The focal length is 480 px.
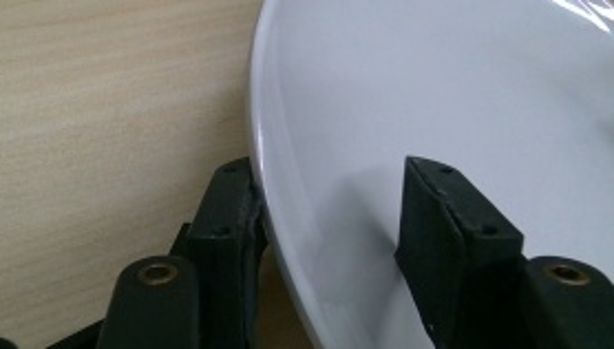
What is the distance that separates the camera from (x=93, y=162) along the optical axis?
118mm

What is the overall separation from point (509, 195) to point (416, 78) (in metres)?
0.05

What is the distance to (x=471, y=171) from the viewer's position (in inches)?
6.26

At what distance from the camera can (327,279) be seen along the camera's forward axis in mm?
95

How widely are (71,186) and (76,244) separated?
0.047 feet

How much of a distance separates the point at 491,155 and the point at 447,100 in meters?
0.02

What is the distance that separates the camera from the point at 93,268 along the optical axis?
10.8 centimetres

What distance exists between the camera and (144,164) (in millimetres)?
123

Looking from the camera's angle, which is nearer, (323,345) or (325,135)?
(323,345)

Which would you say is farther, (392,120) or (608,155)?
(608,155)

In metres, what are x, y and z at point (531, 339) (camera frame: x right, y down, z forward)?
(0.031, 0.023, 0.067)

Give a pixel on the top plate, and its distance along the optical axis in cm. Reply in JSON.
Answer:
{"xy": [489, 76], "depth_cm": 18.0}

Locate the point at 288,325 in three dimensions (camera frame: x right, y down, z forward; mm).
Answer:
(-5, 38, 121)

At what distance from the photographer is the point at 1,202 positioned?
105mm

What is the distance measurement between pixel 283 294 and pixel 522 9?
158mm

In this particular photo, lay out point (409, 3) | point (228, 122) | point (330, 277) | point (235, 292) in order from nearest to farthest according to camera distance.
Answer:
1. point (235, 292)
2. point (330, 277)
3. point (228, 122)
4. point (409, 3)

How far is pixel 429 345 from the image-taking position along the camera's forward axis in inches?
3.89

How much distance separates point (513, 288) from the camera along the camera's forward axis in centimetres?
7.3
